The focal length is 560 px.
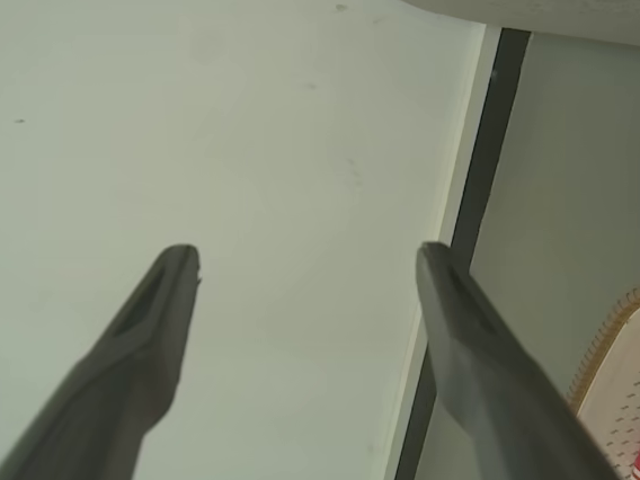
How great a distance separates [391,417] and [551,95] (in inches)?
22.01

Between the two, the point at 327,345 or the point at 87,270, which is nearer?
the point at 87,270

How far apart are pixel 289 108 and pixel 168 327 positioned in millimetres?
575

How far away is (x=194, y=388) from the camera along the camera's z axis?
2.578 feet

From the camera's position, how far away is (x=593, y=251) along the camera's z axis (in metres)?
0.587

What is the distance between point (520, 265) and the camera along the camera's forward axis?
0.705 metres

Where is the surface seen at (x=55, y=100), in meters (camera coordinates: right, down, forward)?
(-0.280, -0.148, 0.579)

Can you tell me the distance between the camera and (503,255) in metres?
0.740

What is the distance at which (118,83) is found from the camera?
58.7cm

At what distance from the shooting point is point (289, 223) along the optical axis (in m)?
0.708

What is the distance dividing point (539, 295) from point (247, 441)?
495 millimetres

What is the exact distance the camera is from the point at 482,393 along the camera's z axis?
78 millimetres

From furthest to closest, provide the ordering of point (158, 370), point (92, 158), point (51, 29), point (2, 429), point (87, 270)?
1. point (2, 429)
2. point (87, 270)
3. point (92, 158)
4. point (51, 29)
5. point (158, 370)

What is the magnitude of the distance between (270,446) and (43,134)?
571 millimetres

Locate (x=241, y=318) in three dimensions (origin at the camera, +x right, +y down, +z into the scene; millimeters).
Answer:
(-108, 108, 753)

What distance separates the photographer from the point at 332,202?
0.708 m

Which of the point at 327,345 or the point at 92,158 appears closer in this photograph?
the point at 92,158

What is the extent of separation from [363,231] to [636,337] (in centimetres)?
39.1

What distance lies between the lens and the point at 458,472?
0.848 meters

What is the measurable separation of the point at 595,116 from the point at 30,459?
0.631 meters

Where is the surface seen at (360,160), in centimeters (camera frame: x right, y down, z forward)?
(5.0, -10.1, 69.1)

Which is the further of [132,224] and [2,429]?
[2,429]

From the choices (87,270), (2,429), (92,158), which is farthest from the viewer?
(2,429)
